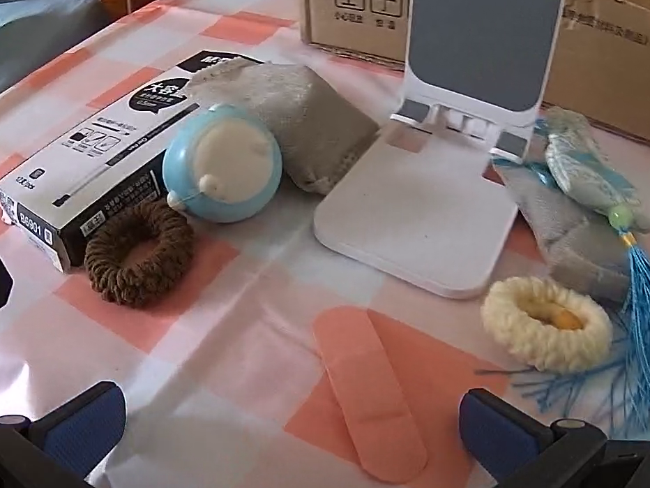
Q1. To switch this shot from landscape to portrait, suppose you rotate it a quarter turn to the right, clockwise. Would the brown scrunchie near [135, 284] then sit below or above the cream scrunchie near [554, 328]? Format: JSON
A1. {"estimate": "above"}

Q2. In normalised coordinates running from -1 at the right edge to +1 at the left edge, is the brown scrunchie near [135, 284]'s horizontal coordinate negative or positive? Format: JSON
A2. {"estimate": "positive"}

